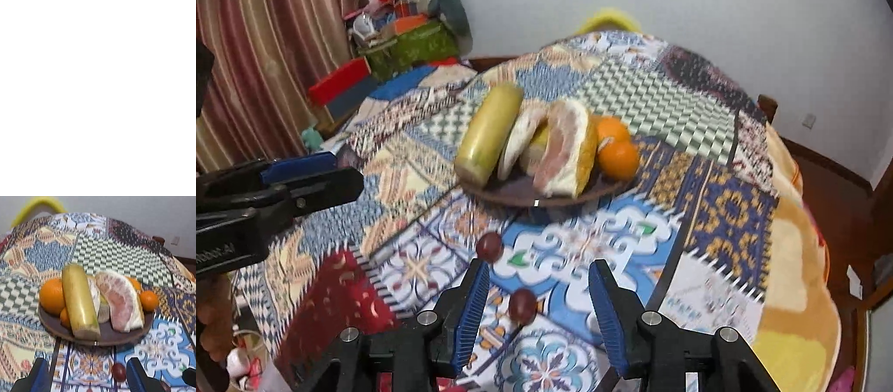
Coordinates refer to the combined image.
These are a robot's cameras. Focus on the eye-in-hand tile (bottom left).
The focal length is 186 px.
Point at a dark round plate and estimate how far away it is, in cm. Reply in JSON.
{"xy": [120, 336], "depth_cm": 25.6}
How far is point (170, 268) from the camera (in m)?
0.50
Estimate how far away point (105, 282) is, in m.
0.30
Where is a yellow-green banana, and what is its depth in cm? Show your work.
Position in the image: (79, 302)
Opposite edges: (65, 306), (92, 300)
Size in the image = √((92 − 65)² + (306 − 300)²) = 28 px
Physical size ≈ 3.6 cm
Depth = focal length × physical size ÷ size in the image = 186 × 3.6 ÷ 28 = 23.9 cm
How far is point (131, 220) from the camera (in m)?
1.39
